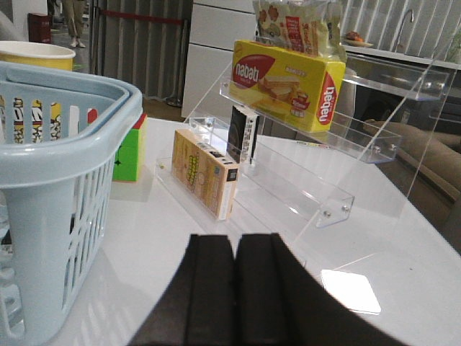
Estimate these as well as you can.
Prompt: Before the grasp: does the yellow box at [292, 86] fit within a 20 cm grip aperture? True or false?
Response: true

Prompt: Of the basket at [55, 182] and the yellow box at [292, 86], which lies nearer to the camera? Tell me briefly.
Response: The basket is nearer.

